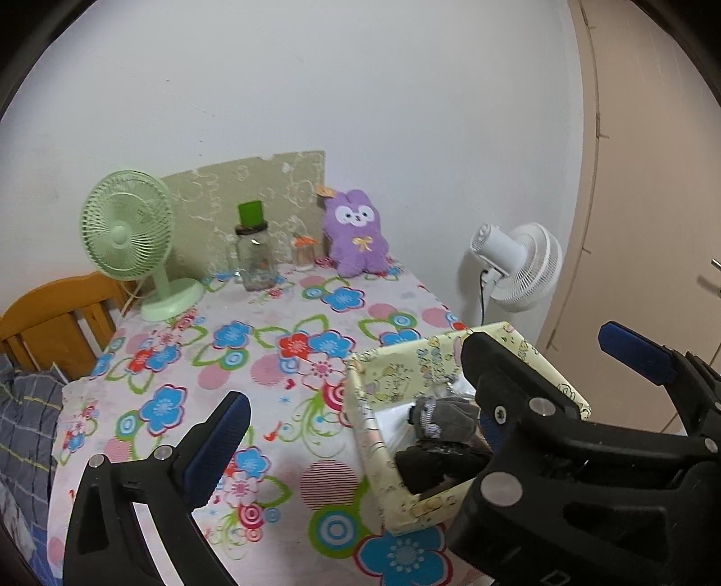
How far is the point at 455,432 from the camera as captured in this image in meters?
0.200

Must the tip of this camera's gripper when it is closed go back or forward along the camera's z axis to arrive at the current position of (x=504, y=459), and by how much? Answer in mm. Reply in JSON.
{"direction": "back", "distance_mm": 85}

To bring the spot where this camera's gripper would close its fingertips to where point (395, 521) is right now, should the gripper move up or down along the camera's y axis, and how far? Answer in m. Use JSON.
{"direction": "down", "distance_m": 0.104}

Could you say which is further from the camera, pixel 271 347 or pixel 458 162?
pixel 458 162

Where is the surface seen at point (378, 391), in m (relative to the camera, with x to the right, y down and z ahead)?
(0.016, 0.079, 0.280)

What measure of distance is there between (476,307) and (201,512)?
1.050 metres

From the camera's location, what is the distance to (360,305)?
509 mm

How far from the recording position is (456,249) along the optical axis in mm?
845

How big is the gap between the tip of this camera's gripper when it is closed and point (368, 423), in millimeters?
74

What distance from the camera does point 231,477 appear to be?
23.2 cm

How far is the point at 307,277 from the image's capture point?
0.614m

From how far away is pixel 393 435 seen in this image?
273mm

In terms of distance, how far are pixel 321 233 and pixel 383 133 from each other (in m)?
0.312

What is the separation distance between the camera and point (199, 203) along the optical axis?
0.544m

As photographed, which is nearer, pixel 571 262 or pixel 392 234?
pixel 392 234

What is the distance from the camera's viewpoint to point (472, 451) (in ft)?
0.642

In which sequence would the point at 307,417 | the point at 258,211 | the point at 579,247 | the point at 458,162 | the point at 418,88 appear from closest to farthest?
the point at 307,417 < the point at 258,211 < the point at 418,88 < the point at 458,162 < the point at 579,247

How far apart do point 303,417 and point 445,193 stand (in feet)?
2.318

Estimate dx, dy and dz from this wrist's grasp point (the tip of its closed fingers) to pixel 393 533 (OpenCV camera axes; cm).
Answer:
(2.5, 14.4, 4.5)

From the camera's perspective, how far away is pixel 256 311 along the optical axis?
0.499 m

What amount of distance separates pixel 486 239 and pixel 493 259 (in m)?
0.066

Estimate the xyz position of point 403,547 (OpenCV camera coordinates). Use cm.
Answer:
(3.6, 20.3, 17.9)

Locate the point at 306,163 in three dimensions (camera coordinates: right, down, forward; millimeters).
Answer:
(-137, -363, 583)

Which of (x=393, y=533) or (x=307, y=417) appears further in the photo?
(x=307, y=417)

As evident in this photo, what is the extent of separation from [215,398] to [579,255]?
4.331ft

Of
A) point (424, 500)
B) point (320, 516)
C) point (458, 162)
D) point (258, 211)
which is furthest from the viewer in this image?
point (458, 162)

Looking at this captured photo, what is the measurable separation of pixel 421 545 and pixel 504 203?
95.9 centimetres
